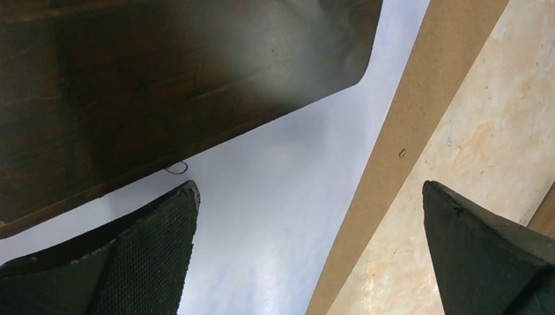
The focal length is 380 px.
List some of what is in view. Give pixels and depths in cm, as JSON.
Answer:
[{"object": "pale sky", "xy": [276, 196], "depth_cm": 17.9}]

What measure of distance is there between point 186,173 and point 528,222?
0.941 ft

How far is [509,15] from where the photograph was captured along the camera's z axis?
0.204 m

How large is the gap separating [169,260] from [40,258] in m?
0.044

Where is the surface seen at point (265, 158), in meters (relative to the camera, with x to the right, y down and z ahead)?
(-0.005, 0.000, 0.168)

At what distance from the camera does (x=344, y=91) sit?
0.173m

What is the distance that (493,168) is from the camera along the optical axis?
0.250m

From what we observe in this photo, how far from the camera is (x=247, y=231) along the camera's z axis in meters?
0.180

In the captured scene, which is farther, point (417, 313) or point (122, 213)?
point (417, 313)

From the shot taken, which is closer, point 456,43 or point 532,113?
point 456,43

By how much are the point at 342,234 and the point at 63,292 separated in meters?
0.155

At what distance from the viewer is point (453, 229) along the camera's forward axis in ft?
0.366

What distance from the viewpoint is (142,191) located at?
0.152 metres

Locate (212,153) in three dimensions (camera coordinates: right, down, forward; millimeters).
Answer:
(-26, -2, 159)

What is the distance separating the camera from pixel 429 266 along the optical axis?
0.259 meters

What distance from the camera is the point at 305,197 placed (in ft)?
0.611

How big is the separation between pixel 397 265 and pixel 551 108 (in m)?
0.160

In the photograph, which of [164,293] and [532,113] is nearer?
[164,293]
